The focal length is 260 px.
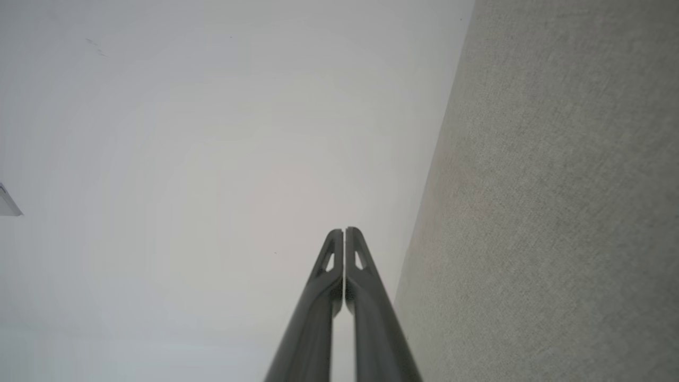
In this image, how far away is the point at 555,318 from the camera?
0.160 m

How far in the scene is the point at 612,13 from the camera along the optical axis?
123 mm

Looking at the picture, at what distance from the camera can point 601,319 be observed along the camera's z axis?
13.1cm

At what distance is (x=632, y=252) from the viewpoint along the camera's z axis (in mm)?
117

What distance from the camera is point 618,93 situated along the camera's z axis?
0.401 ft

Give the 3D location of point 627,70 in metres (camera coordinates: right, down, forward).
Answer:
(0.139, -0.058, 0.118)

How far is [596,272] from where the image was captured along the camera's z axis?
13.5cm

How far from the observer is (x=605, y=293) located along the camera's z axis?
0.424 ft

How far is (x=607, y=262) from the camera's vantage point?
0.422 ft

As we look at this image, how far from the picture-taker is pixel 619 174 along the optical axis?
0.404 ft
